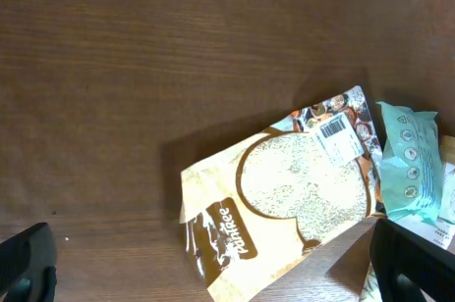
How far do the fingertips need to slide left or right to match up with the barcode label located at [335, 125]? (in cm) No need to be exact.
I'd say 13 cm to the right.

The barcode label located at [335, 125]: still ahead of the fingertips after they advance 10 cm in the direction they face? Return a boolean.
true

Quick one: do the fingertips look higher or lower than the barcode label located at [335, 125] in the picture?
In the picture, the fingertips appear lower than the barcode label located at [335, 125].

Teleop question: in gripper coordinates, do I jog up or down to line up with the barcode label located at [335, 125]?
Shift down.

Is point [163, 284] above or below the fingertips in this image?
In the image, point [163, 284] is below the fingertips.

